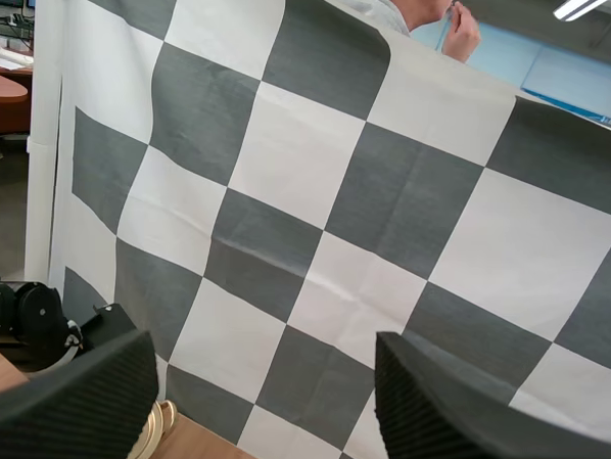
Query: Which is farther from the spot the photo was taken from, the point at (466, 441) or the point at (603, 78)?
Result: the point at (603, 78)
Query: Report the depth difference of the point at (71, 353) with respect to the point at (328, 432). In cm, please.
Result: around -18.1 centimeters
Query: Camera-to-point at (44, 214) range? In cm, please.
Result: around 74.3 centimeters
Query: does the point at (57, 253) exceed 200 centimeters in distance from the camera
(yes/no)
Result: no
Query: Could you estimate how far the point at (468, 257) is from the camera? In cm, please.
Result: around 48.7 centimeters
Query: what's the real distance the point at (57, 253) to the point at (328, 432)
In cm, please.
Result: around 61.3 centimeters
